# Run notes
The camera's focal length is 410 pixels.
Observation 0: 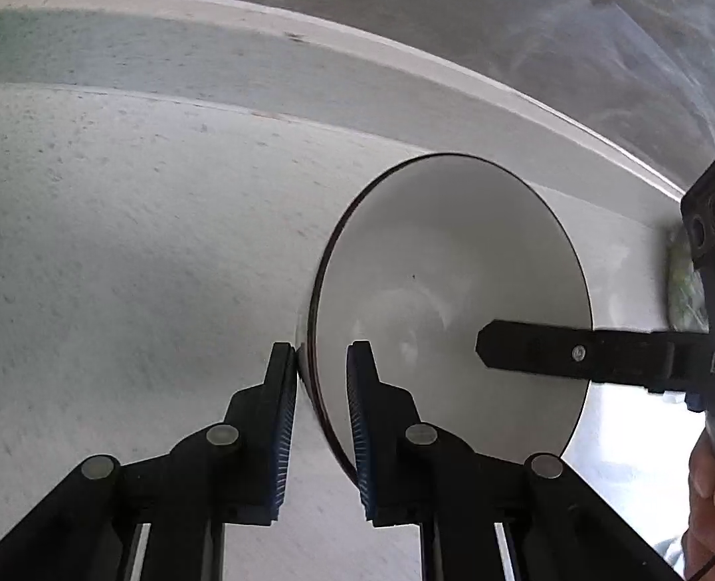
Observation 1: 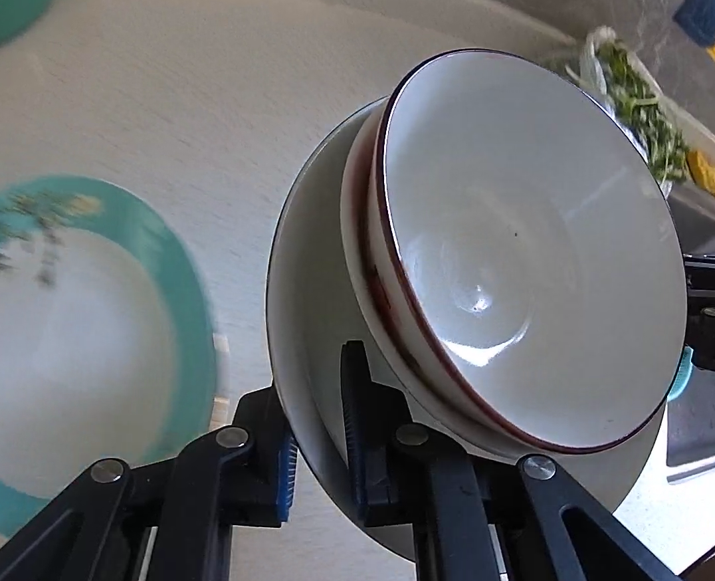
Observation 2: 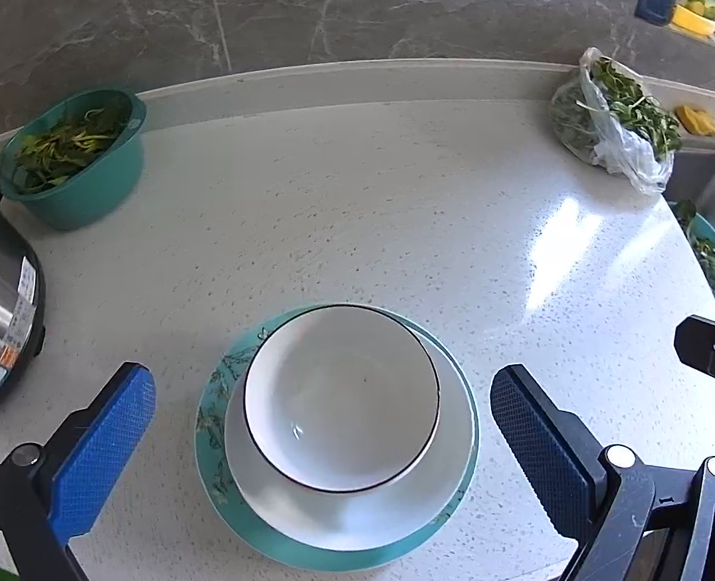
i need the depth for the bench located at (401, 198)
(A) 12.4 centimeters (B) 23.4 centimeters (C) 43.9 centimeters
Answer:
C
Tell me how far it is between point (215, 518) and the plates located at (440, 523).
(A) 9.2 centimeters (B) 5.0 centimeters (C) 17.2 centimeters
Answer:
C
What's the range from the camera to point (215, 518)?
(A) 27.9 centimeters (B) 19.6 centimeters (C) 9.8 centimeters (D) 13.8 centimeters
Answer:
A
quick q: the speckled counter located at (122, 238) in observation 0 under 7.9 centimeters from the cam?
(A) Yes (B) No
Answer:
B
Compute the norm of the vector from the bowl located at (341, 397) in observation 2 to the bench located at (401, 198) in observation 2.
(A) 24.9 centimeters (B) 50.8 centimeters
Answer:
A
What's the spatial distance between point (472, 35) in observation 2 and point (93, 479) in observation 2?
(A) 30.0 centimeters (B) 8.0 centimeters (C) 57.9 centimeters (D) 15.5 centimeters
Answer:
C
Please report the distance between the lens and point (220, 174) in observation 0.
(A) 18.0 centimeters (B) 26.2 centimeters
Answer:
A
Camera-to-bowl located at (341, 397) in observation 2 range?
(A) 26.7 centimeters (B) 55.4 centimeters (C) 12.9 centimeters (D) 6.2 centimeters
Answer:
A
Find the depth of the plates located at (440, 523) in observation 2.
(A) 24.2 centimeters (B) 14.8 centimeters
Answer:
A
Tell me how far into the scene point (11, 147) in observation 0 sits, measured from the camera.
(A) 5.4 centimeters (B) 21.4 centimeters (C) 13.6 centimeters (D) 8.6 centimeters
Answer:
C
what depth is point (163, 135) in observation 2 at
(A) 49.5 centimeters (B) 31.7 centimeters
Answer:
A
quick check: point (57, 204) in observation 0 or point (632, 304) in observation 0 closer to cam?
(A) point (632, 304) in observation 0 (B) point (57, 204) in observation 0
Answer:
B
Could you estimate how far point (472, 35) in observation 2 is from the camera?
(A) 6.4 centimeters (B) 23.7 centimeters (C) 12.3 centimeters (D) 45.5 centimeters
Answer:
D
